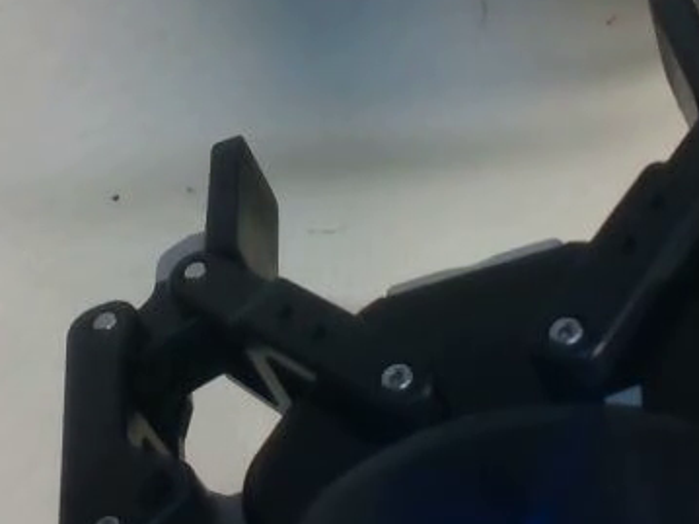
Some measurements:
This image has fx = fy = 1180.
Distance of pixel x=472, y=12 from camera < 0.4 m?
no
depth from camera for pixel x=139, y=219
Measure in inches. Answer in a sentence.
Along the camera's viewing axis, pixel x=139, y=219 is 20.1 in out.
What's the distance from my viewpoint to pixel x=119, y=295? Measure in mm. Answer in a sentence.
The estimated depth of pixel x=119, y=295 from the camera is 520 mm.
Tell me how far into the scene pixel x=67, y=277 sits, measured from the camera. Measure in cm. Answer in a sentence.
Pixel x=67, y=277 appears at a camera distance of 50.4 cm.
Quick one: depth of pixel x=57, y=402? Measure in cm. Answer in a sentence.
Along the camera's viewing axis, pixel x=57, y=402 is 52.4 cm out.
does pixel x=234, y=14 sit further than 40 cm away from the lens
yes
